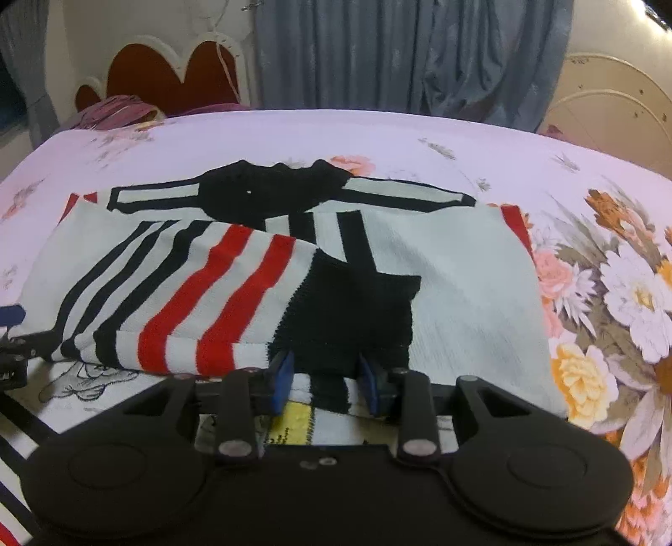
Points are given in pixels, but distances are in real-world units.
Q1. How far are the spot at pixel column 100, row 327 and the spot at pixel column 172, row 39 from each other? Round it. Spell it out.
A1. seventy-three inches

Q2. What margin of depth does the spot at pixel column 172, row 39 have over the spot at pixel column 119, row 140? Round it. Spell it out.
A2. twenty-eight inches

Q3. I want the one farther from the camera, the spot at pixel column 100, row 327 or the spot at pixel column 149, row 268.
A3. the spot at pixel column 149, row 268

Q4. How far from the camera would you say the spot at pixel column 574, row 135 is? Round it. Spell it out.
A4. forty-five inches

